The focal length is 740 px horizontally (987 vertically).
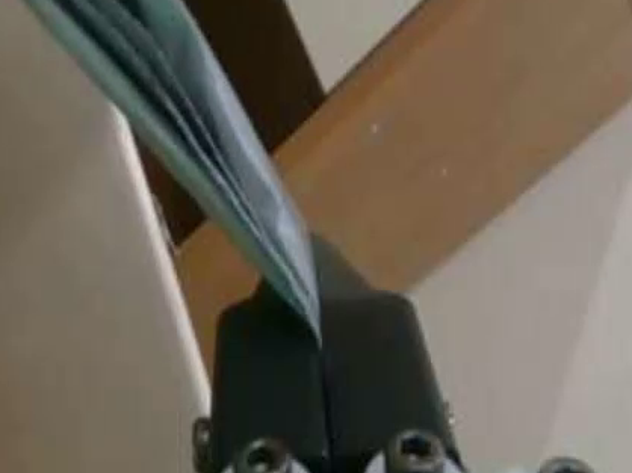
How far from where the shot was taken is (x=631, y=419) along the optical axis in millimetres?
610

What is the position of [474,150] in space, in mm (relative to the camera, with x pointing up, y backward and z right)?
(45, -516, 107)

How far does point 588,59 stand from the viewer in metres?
0.502

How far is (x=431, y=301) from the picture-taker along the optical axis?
0.687m

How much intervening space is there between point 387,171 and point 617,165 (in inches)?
10.30

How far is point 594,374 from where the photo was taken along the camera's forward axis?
624 millimetres

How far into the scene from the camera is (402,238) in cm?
57.8

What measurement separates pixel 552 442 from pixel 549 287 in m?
0.096

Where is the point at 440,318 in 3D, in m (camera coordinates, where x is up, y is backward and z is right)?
(-0.055, -0.683, 0.111)

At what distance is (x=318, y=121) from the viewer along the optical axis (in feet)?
1.274

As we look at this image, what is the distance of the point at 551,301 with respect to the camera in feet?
2.109

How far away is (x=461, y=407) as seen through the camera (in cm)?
67.1

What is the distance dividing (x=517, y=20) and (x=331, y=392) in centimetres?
33.0

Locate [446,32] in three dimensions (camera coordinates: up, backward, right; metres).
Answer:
(0.076, -0.370, 0.064)

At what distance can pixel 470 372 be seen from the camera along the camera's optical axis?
0.669m
